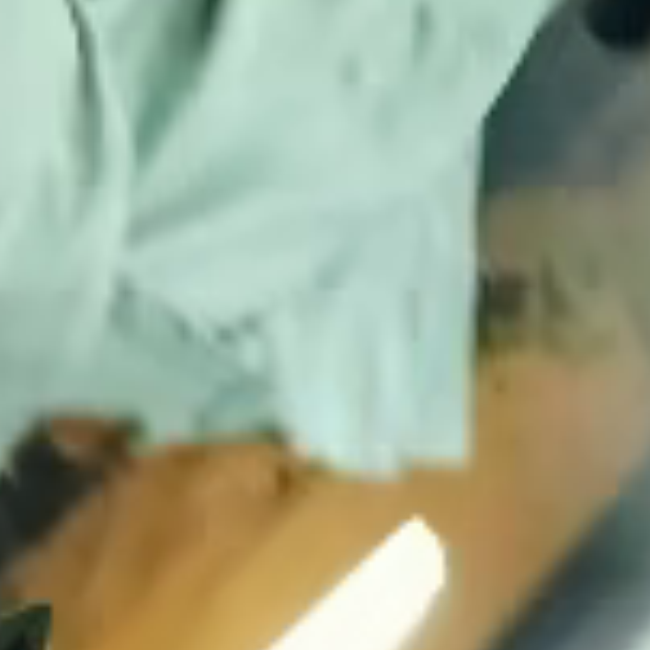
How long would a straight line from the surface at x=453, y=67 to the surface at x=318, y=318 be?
13.0 centimeters

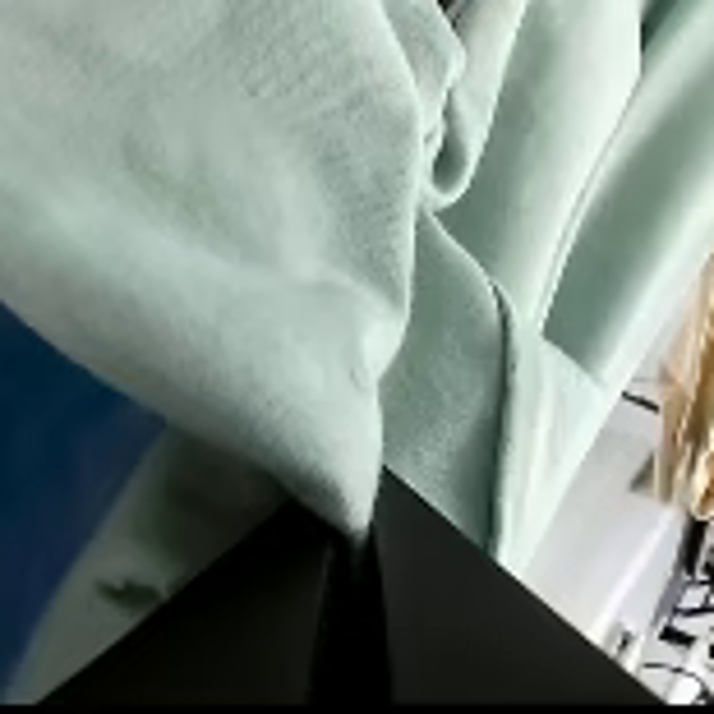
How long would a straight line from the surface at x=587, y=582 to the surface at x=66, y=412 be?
53.8 centimeters

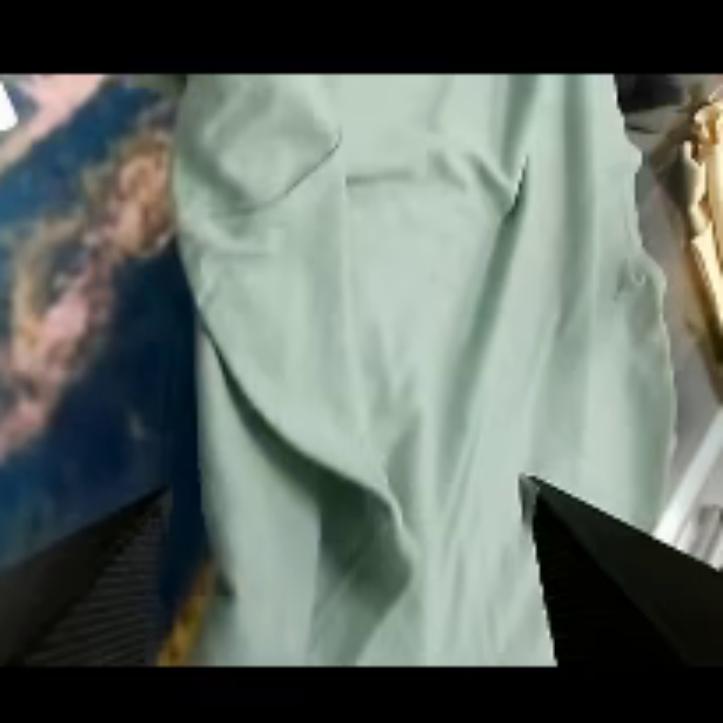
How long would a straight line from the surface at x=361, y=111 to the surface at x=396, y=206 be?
5.2 centimeters

